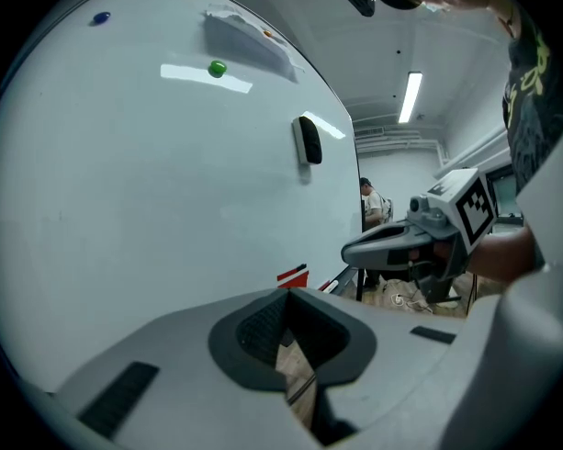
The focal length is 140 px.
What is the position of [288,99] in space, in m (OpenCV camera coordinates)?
(0.016, -0.314, 0.273)

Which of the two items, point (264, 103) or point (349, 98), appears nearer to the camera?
point (264, 103)

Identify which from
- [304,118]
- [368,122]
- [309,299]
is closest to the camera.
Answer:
[309,299]

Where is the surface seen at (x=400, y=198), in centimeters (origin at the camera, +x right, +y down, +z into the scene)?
(309.9, -67.0, 287.3)

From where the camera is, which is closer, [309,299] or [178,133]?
[309,299]

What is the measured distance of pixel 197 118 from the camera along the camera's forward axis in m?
0.140

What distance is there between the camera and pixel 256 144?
21.2 centimetres

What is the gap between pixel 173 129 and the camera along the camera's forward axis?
0.121m

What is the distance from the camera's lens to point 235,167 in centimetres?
18.6

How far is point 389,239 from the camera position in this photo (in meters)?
0.134

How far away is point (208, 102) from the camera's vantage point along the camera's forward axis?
0.147 metres

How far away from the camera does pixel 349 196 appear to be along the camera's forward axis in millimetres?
554

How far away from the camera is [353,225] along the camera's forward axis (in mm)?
579

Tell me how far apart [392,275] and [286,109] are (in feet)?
1.284

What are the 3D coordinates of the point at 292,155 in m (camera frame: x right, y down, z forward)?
(0.023, -0.151, 0.279)

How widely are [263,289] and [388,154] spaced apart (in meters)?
4.567

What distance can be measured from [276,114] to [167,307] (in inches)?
14.60

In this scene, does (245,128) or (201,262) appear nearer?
(201,262)

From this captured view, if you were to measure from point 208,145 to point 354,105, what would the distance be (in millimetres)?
3773

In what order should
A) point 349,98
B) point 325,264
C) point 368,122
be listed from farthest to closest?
point 368,122 > point 349,98 > point 325,264

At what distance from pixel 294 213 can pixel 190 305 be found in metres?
0.231

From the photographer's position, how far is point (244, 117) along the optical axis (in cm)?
19.2

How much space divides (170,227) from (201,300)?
0.096 metres
